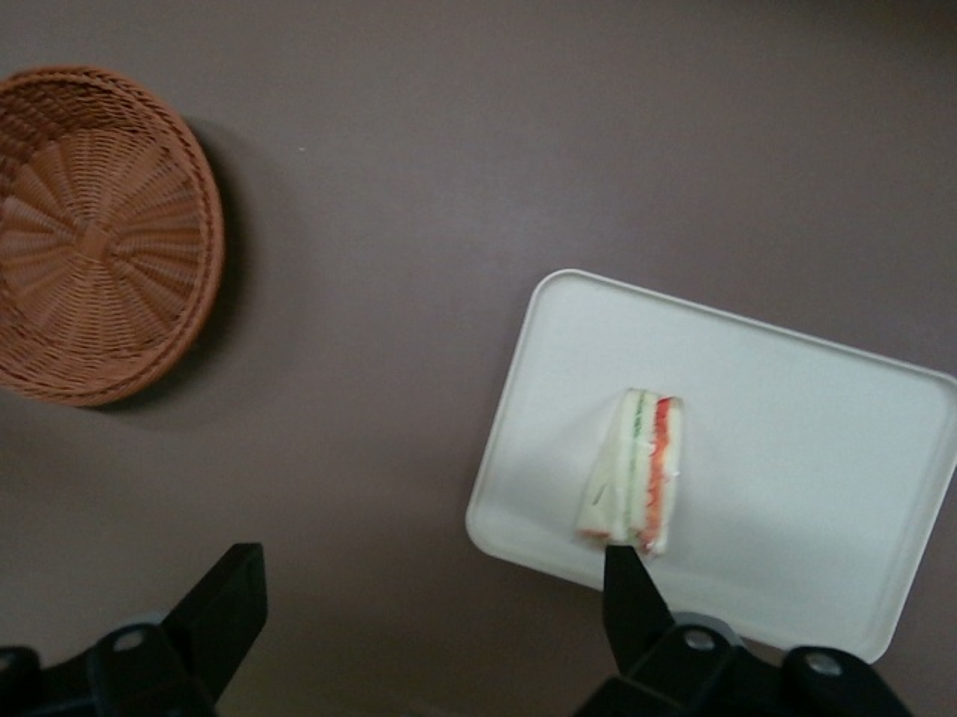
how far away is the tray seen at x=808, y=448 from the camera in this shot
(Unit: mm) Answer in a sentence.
The distance from the camera to the tray comes out to 495 mm.
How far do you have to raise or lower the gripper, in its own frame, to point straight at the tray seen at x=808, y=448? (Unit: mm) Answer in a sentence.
The TCP, moving up or down in the tool frame to center on the tray seen at x=808, y=448, needs to go 73 mm down.
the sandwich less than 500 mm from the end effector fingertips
yes
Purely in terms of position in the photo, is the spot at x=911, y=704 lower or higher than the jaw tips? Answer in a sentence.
In the photo, the spot at x=911, y=704 appears lower than the jaw tips.
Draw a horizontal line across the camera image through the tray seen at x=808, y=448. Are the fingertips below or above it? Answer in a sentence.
In the camera image, the fingertips are below the tray seen at x=808, y=448.
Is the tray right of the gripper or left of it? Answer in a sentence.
In the photo, the tray is found to the right of the gripper.
